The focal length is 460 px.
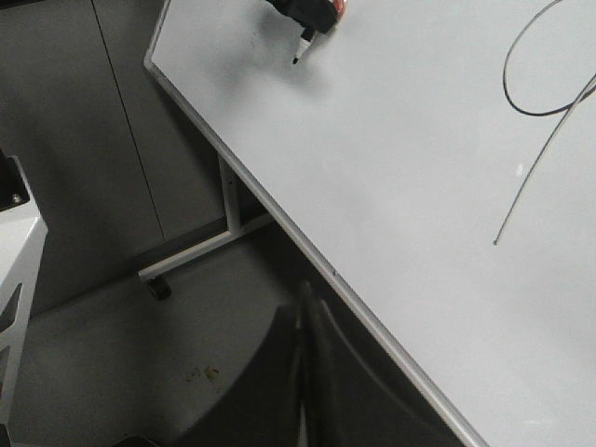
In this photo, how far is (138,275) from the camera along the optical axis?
1.258 metres

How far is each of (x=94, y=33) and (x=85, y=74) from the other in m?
0.079

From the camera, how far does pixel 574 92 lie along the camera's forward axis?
35.4 centimetres

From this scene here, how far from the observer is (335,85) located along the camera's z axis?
1.721ft

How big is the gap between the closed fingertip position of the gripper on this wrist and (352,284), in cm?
39.5

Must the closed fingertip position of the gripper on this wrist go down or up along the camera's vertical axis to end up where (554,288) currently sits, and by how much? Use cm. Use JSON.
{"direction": "down", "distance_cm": 2.7}

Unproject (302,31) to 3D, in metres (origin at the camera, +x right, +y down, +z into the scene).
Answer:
(0.009, -0.221, 0.561)

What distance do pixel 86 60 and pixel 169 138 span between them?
0.839 ft

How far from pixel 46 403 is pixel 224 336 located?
0.445 metres

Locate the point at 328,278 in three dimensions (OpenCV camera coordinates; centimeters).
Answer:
(3.8, 7.6, 52.6)

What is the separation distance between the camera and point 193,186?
1.195 metres

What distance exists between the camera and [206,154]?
1.138m

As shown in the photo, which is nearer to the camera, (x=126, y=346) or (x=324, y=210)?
(x=324, y=210)

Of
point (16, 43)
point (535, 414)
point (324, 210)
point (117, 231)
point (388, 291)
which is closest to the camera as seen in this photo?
point (535, 414)

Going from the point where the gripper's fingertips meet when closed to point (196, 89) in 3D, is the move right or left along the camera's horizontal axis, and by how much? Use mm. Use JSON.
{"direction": "left", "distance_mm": 157}

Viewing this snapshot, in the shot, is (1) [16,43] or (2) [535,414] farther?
(1) [16,43]

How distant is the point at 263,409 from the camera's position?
0.228 ft

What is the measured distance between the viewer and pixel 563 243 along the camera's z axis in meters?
0.357

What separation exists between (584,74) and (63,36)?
0.773 m

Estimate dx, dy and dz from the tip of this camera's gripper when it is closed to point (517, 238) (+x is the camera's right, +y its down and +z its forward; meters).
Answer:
(0.181, -0.010, 0.265)

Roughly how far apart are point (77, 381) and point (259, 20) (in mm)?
991

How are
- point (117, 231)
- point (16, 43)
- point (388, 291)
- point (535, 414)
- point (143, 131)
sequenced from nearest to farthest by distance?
point (535, 414) < point (388, 291) < point (16, 43) < point (143, 131) < point (117, 231)

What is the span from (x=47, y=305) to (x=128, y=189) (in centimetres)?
43.1

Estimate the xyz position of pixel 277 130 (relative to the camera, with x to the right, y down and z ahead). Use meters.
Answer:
(-0.023, -0.106, 0.593)

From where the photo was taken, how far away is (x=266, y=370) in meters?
0.081

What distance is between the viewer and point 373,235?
1.590ft

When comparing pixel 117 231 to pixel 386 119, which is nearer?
pixel 386 119
